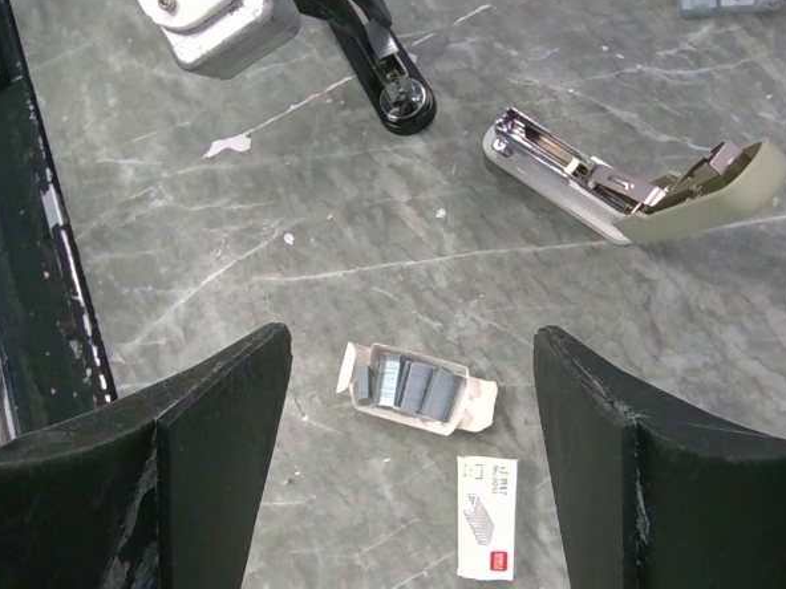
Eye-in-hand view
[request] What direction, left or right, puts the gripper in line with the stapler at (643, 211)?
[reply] right
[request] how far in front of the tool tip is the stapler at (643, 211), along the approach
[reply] Roughly 120 mm ahead of the tips.
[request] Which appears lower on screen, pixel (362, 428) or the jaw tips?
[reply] Pixel (362, 428) is lower in the picture.
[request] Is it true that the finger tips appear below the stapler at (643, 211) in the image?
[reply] Yes.
